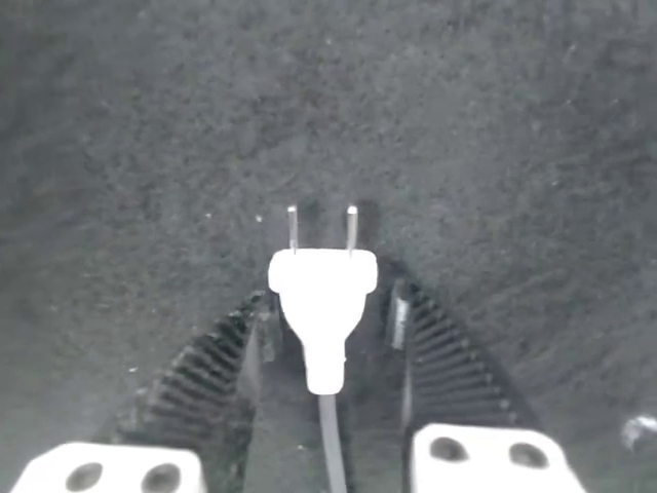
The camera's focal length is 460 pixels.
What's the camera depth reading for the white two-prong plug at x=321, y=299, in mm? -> I'd estimate 106 millimeters.
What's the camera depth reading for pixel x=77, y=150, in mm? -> Somewhere near 102 millimeters.
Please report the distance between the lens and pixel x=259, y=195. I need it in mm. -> Somewhere near 106 millimeters.
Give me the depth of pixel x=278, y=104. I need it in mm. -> 99 millimeters from the camera.
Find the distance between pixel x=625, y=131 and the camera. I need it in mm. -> That's 102 millimeters.
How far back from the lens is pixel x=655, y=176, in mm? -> Its depth is about 106 millimeters.
